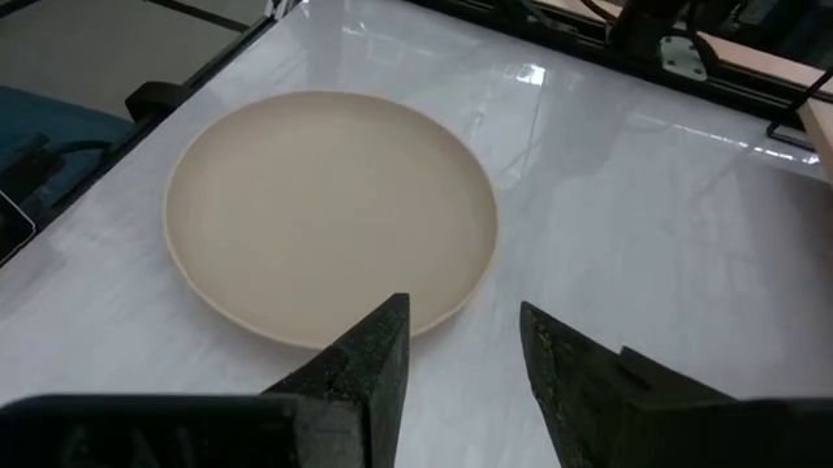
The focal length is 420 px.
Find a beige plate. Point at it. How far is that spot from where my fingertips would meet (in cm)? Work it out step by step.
Where the fingertips would meet: pixel (458, 308), depth ~ 10.9 cm
Beige plate: pixel (331, 213), depth ~ 27.4 cm
Ahead = object depth - fingertip depth = 27.4 - 10.9 = 16.5 cm
Right of the fingertips ~ -6.6 cm
Down from the fingertips ~ -3.3 cm
Straight-line distance = sqrt(ahead**2 + right**2 + down**2) = sqrt(16.5**2 + (-6.6)**2 + (-3.3)**2) = 18.1 cm
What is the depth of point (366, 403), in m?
0.06
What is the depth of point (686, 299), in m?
0.28
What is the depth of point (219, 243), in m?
0.25
